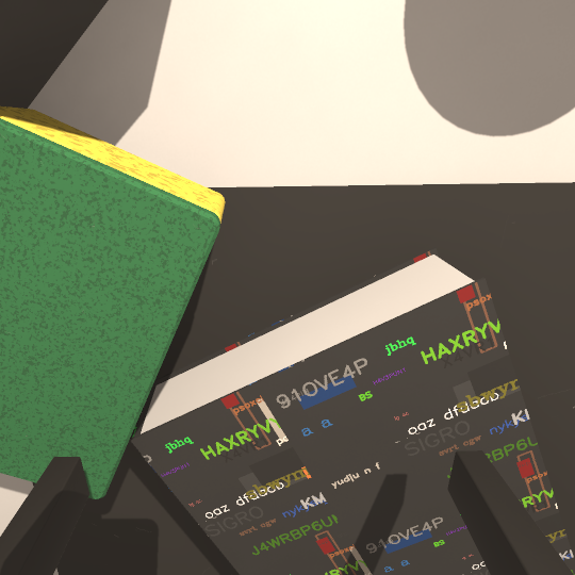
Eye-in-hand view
Prompt: Compute the displacement from the fingertips to the sponge near (42, 293) in the end-effector frame. No need to be exact.
Response: left: 6 centimetres / up: 5 centimetres / forward: 1 centimetre

Prompt: I want to know the distance between the gripper fingertips and the surface at (546, 250). No need to be exact.
Response: 13 centimetres

Prompt: what sideways move puts the gripper in line with the book near (351, 431)? No need to be exact.
Response: right: 3 centimetres

Prompt: Approach-axis distance from fingertips to the book near (351, 431), please. No need to be exact.
Response: 2 centimetres

Prompt: What's the distance to the surface at (102, 370) from the camera position? No need to be exact.
Response: 12 centimetres

Prompt: What lateral offset do the fingertips have to make up to be aligned with the surface at (102, 370)? No need to be exact.
Response: left: 5 centimetres

Prompt: Work out whether, in its camera frame, the gripper shifts up or down to point straight at the surface at (102, 370).
Response: up

